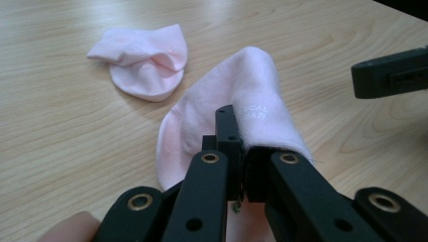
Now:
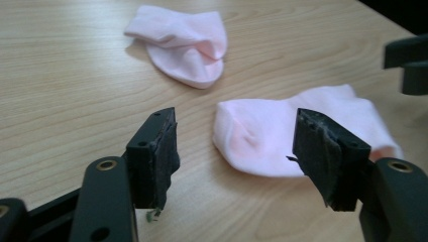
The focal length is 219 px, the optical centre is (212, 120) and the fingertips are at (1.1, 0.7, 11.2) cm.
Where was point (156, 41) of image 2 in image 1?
[115, 61]
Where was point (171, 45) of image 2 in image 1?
[126, 63]
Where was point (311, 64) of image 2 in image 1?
[285, 63]
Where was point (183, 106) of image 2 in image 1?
[136, 121]
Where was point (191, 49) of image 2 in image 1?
[145, 65]
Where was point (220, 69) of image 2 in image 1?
[179, 79]
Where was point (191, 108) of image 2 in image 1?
[144, 122]
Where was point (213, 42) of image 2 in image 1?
[171, 55]
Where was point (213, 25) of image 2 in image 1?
[173, 38]
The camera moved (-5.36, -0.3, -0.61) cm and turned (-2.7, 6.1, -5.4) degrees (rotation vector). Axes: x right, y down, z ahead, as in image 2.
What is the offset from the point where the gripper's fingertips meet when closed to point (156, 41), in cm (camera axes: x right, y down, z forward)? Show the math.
Match in image 1: (115, 61)
Lens distortion: small
With the camera's turn undone = (115, 61) rotated by (2.7, -6.1, 5.4) degrees = (91, 36)
Disparity in x = 91 − 156 = -65 px
Pixels from centre = 91 − 212 = -121 px
Depth = (focal length × move right − pixels from centre × move ahead) / disparity = (219 × (-5.36) − (-121) × (-0.61)) / (-65) = (-1173.84 − 73.81) / (-65) = -1247.65 / (-65) = 19.2 cm
Right of the camera = (x − centre x) × depth / focal length = (156 − 212) × 19.2 / 219 = -4.9 cm
Down from the camera = (y − centre y) × depth / focal length = (41 − 120) × 19.2 / 219 = -6.9 cm
From the fingertips = (right, down, depth) − fingertips = (-4.9, -6.9, 19.2) − (1.1, 0.7, 11.2) = (-6.0, -7.6, 8.0) cm
Would the fingertips close on that exact spot? no
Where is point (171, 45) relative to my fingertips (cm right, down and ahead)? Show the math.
Match in image 1: (126, 63)
Lens distortion: small
With the camera's turn undone = (126, 63) rotated by (2.7, -6.1, 5.4) degrees = (103, 39)
Disparity in x = 103 − 171 = -68 px
Pixels from centre = 103 − 212 = -109 px
Depth = (focal length × move right − pixels from centre × move ahead) / disparity = (219 × (-5.36) − (-109) × (-0.61)) / (-68) = (-1173.84 − 66.49) / (-68) = -1240.33 / (-68) = 18.2 cm
Right of the camera = (x − centre x) × depth / focal length = (171 − 212) × 18.2 / 219 = -3.4 cm
Down from the camera = (y − centre y) × depth / focal length = (45 − 120) × 18.2 / 219 = -6.2 cm
From the fingertips = (right, down, depth) − fingertips = (-3.4, -6.2, 18.2) − (1.1, 0.7, 11.2) = (-4.5, -6.9, 7.0) cm
Would the fingertips close on that exact spot? no
